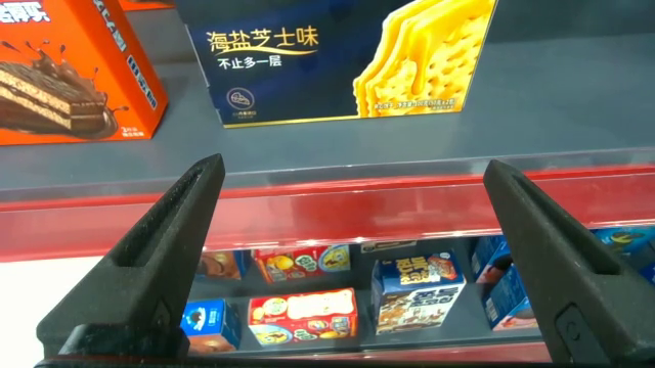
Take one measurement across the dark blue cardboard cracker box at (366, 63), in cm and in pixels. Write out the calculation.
Actual span ≈ 19.9 cm
Opposite edges: (200, 63), (476, 63)
Span in the image = 476 - 200 = 276 px
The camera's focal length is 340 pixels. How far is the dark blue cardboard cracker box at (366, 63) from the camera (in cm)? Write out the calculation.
Depth = focal length · actual span / span in the image = 340 · 19.9 / 276 = 24.5 cm
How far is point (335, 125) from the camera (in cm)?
27.7
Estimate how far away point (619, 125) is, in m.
0.262
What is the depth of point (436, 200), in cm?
22.9
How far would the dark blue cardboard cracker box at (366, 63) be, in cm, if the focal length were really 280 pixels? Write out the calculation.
Depth = focal length · actual span / span in the image = 280 · 19.9 / 276 = 20.2 cm
